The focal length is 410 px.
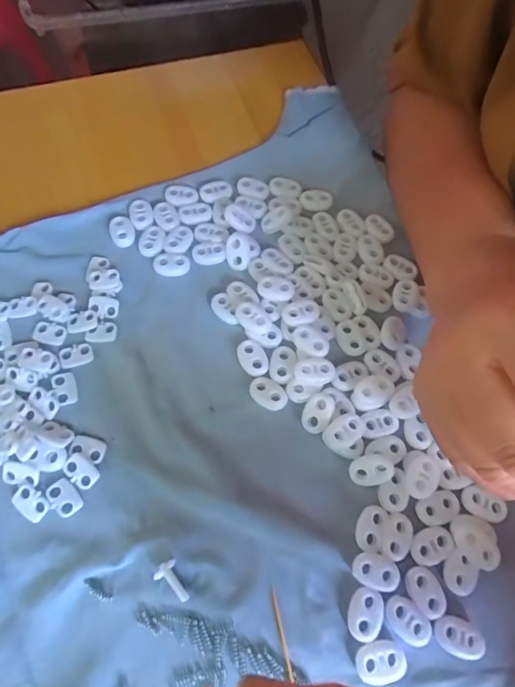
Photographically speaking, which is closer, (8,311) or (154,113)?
(8,311)

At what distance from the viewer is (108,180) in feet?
1.222

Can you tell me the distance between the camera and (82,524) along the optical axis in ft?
0.645

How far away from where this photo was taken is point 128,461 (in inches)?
8.29

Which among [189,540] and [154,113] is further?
[154,113]

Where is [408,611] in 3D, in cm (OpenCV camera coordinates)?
(7.0, 12.4, 18.9)

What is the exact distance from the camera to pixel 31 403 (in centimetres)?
21.5

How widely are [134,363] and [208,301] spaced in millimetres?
58

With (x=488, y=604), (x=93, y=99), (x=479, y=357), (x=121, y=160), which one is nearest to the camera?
(x=479, y=357)

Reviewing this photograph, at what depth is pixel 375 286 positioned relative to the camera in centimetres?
25.9

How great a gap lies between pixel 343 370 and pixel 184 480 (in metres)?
0.106

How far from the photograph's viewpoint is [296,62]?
1.211ft

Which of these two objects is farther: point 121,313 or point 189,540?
point 121,313

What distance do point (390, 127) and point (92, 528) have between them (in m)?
0.333

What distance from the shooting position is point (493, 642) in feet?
0.629

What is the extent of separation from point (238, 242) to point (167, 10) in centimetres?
19.8

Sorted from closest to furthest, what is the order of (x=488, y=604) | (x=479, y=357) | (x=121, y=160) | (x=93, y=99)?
(x=479, y=357) → (x=488, y=604) → (x=93, y=99) → (x=121, y=160)

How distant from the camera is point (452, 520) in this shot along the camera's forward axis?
0.207 meters

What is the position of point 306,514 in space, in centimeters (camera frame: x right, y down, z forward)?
(2.4, 8.6, 20.5)

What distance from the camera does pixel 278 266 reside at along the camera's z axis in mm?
257

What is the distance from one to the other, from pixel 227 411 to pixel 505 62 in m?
0.225

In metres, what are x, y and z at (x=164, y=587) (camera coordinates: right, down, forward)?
(-0.044, 0.115, 0.188)
